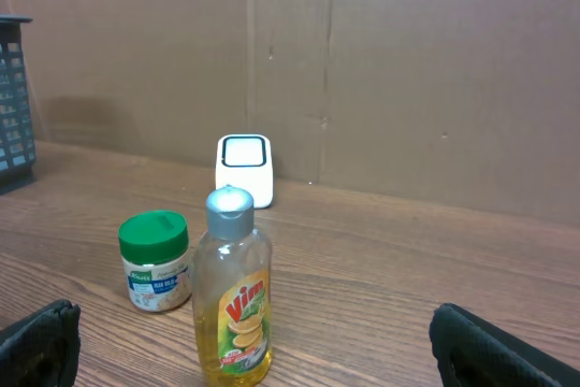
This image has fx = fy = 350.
> For alignment with the yellow bottle @ (231, 259), what lateral step should the arm take (centimetres)?
Left: 2.3 cm.
> Robot, how far are your fingertips from the green-lidded jar @ (153, 232) (centimetres)?
About 26.2 cm.
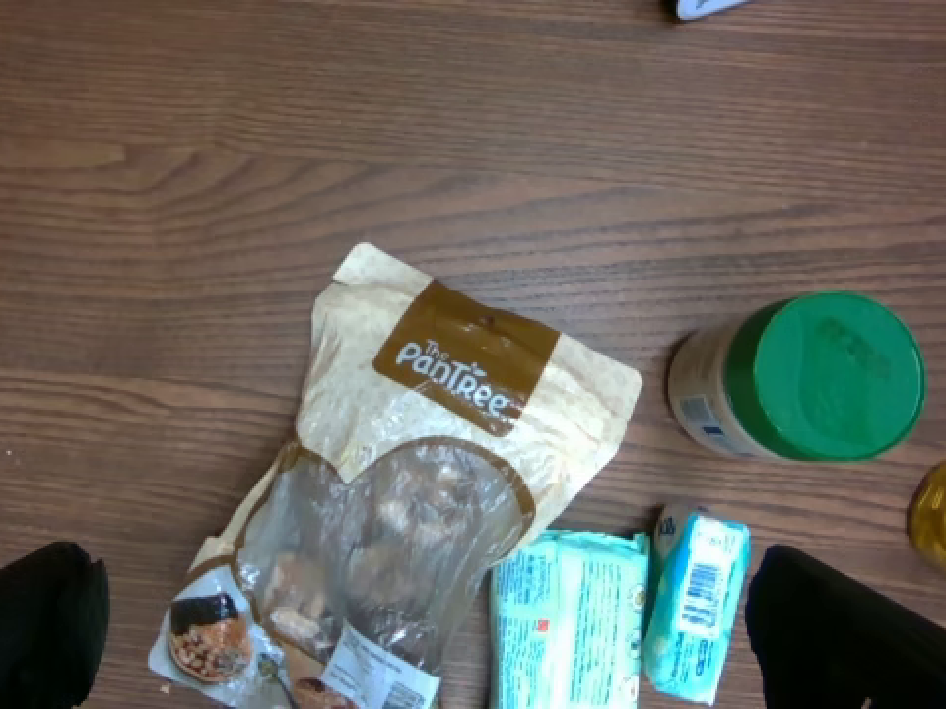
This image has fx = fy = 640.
> For alignment with the green-lidded jar @ (795, 383), what lateral step should the arm take (centimetres)?
Right: 14.8 cm.
> Robot, how far are your fingertips from the teal tissue pack @ (700, 542) (centimetres)?
About 21.8 cm.
